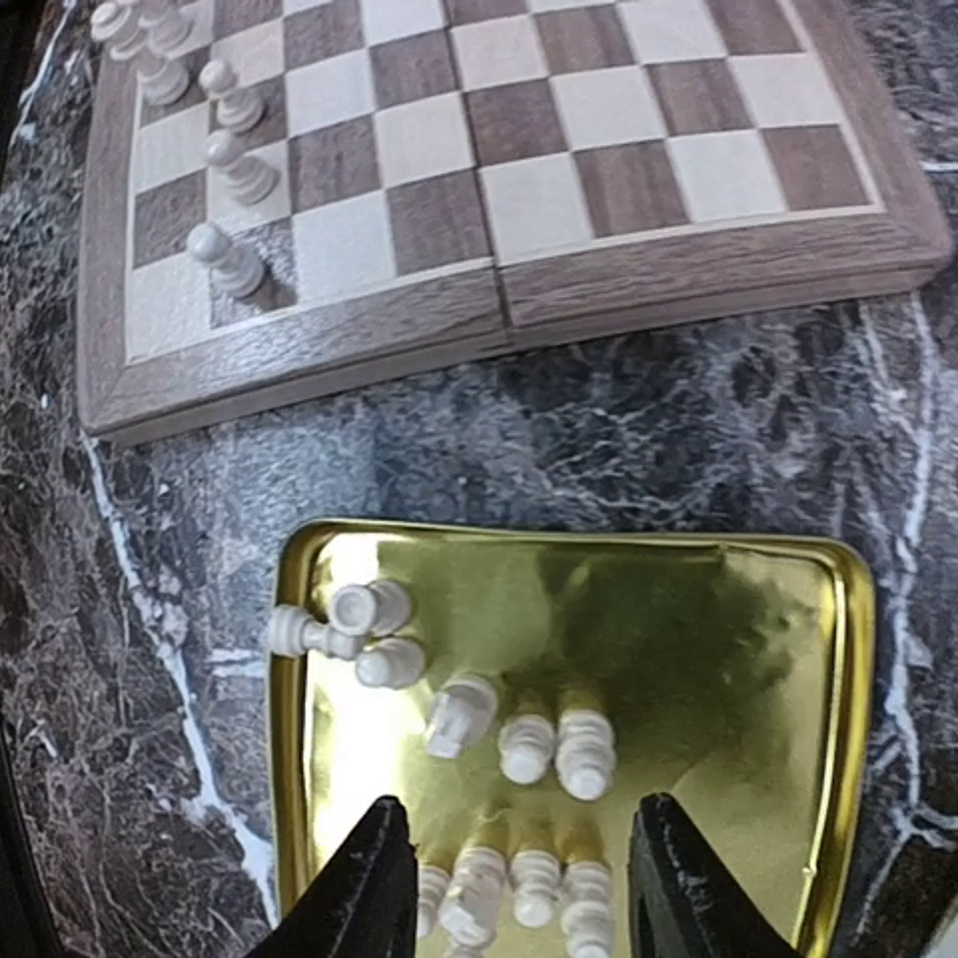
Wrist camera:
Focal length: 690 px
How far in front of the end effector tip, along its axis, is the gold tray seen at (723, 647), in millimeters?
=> 90 millimeters
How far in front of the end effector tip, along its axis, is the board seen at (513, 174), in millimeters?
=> 145 millimeters
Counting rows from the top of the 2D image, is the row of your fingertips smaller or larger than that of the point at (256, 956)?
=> smaller
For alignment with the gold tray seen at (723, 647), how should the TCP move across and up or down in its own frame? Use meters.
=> right 0.059 meters and down 0.039 meters
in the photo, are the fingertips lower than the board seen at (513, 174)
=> yes
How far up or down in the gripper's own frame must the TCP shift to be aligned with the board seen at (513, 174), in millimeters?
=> up 87 millimeters
